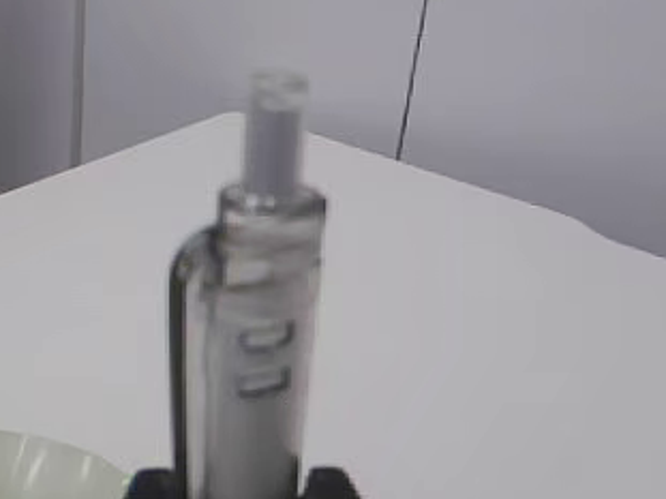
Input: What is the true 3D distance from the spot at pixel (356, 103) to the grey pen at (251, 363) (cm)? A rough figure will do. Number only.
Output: 102
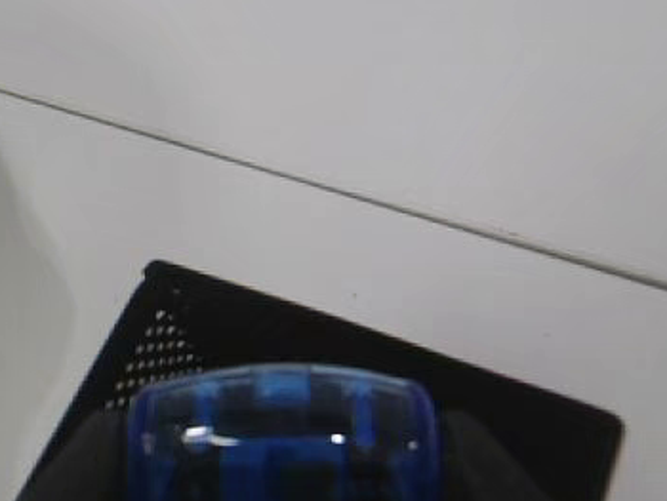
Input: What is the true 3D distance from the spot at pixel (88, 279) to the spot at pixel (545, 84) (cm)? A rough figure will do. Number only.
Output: 15
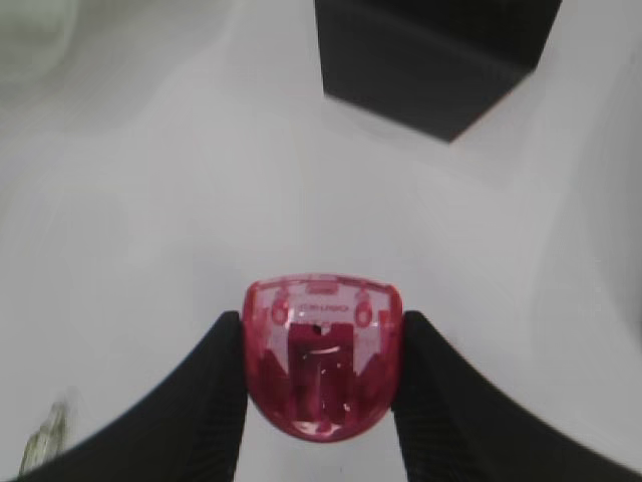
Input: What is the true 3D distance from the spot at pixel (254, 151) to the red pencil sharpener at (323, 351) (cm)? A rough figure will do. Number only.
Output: 16
